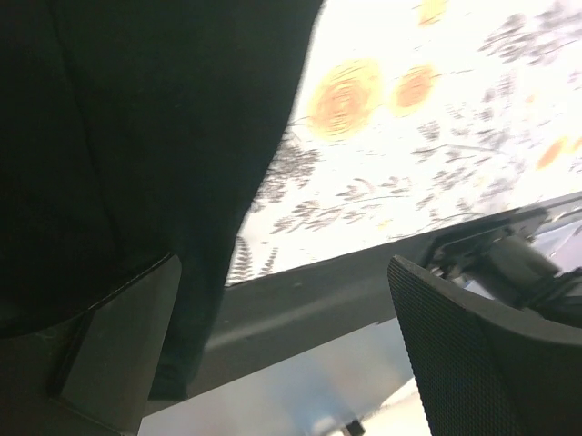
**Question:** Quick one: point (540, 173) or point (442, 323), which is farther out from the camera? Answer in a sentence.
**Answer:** Of point (442, 323) and point (540, 173), the more distant from the viewpoint is point (540, 173).

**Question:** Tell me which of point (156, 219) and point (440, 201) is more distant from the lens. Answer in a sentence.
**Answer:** Of point (156, 219) and point (440, 201), the one with the larger depth is point (440, 201).

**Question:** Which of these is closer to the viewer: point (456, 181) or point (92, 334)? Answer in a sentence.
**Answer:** Comparing point (456, 181) and point (92, 334), the smaller distance from the camera belongs to point (92, 334).

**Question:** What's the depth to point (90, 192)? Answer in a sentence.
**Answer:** The distance from the camera to point (90, 192) is 12.1 cm.

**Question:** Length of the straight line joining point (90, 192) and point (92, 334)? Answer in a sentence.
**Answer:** As the crow flies, point (90, 192) to point (92, 334) is 5.5 cm.

